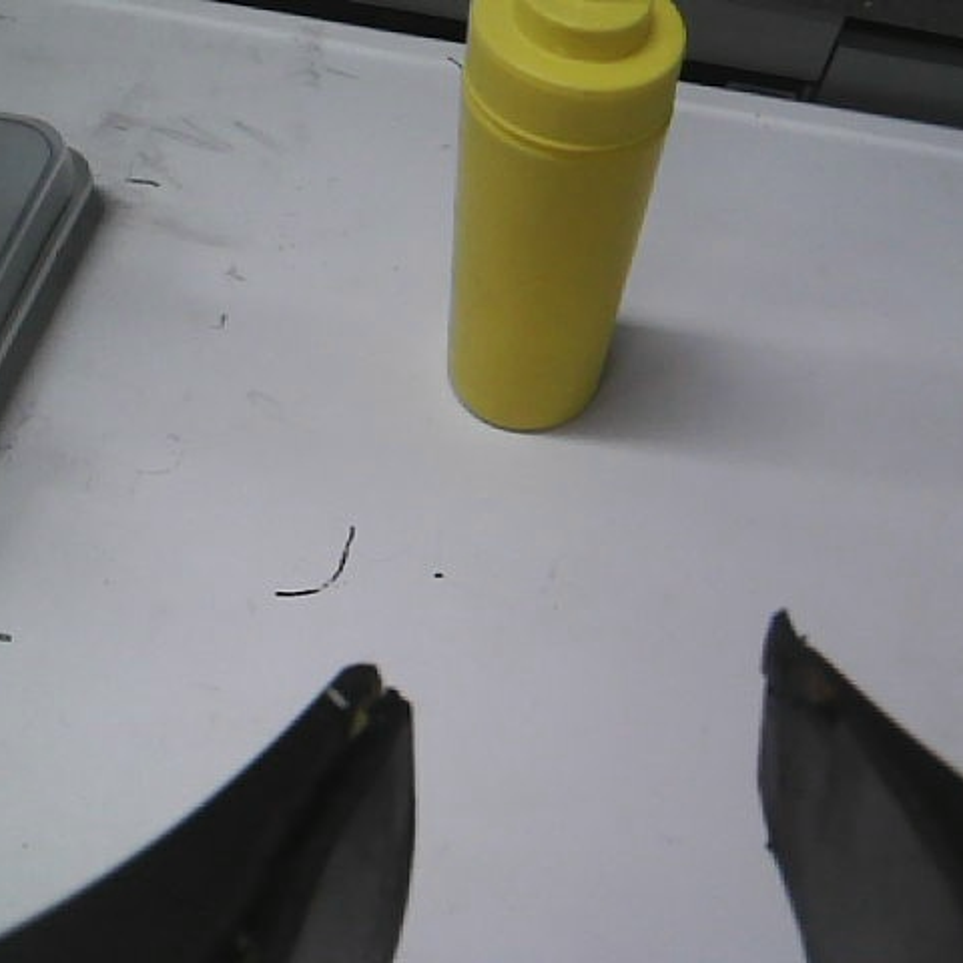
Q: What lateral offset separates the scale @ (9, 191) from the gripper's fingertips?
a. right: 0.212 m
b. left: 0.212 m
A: b
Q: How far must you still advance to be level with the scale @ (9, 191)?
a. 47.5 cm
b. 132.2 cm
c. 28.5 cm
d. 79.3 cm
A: c
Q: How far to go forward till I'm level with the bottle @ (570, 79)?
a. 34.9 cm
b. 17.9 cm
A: b
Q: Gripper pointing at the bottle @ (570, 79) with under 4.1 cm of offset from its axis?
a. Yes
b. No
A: b
